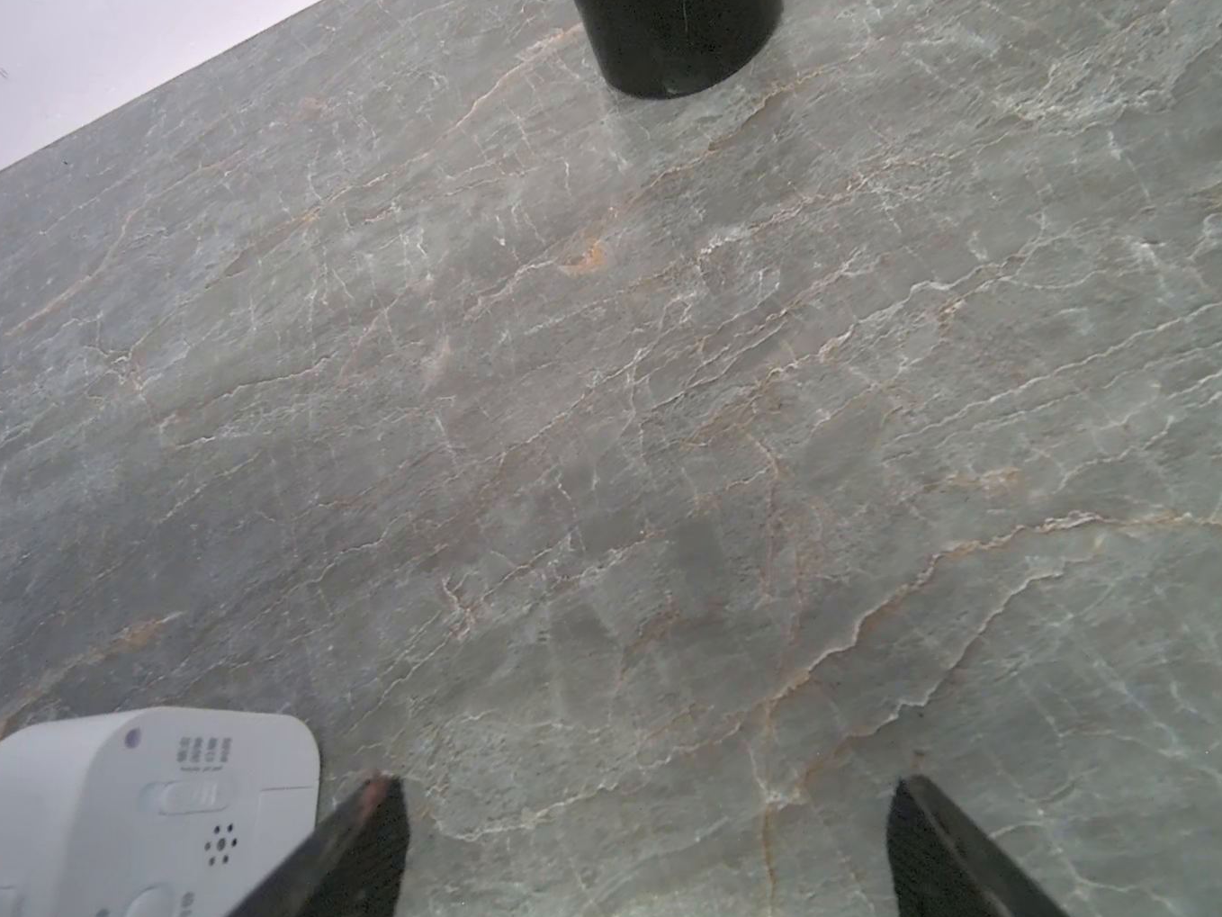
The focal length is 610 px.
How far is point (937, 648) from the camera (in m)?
0.165
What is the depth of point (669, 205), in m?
0.255
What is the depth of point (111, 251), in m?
0.386
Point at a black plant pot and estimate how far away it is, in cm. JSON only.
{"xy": [680, 9], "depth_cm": 24.4}
